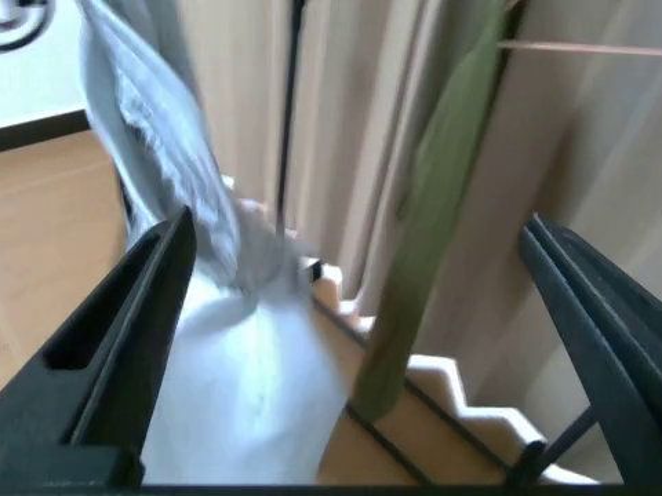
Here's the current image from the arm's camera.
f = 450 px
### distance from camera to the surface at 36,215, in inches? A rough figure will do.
61 in

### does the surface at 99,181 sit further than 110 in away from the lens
No

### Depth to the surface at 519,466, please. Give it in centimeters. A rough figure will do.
99 cm

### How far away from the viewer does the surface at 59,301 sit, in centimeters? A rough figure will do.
131 cm

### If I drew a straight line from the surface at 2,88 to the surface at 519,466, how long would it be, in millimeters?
2212 mm

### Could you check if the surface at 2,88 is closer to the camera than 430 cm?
Yes

